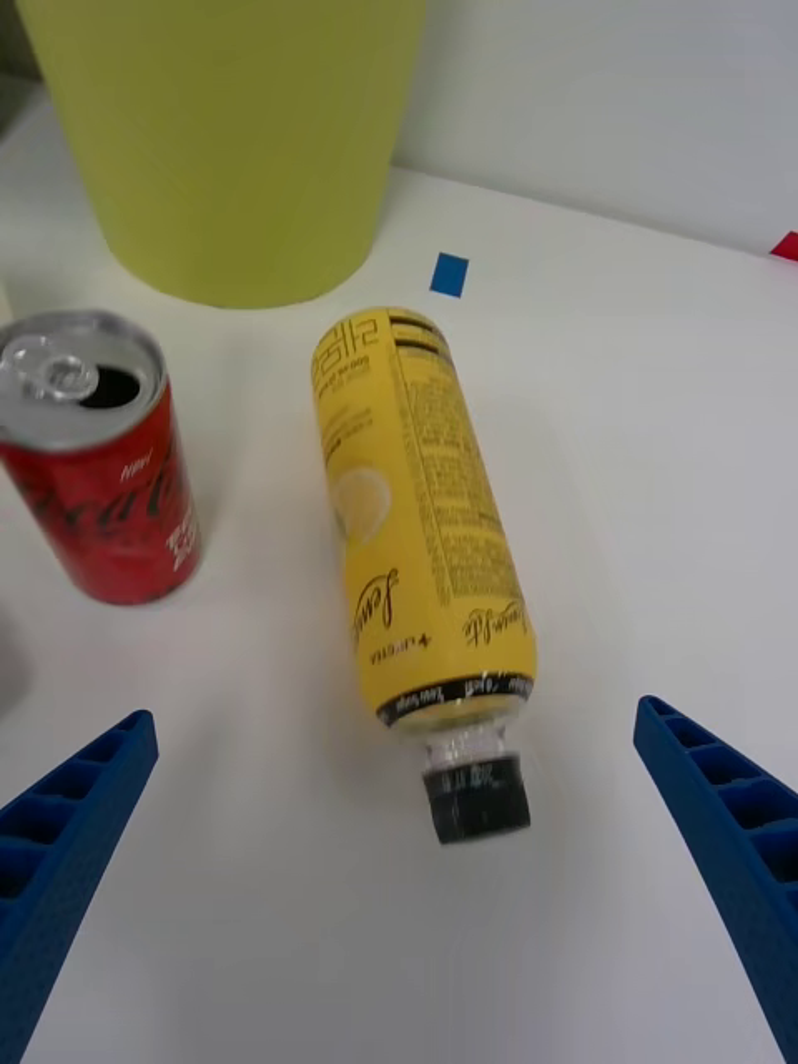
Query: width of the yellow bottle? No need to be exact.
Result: 2 inches
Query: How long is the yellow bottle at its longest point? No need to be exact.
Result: 8 inches
